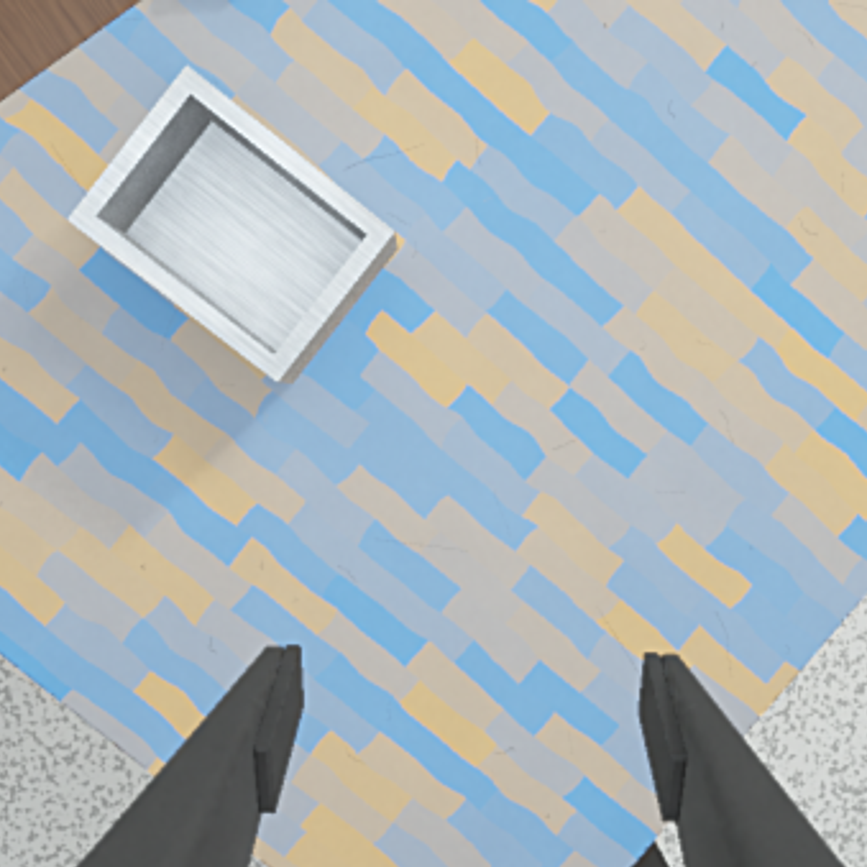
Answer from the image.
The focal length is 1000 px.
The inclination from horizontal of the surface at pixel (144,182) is 89 degrees.
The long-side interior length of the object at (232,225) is 9.0 cm.
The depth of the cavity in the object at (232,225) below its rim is 4.1 cm.
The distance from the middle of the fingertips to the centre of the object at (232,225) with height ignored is 13.6 cm.
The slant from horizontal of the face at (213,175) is 0 degrees.
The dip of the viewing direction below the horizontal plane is 88 degrees.
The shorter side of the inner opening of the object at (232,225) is 6.3 cm.
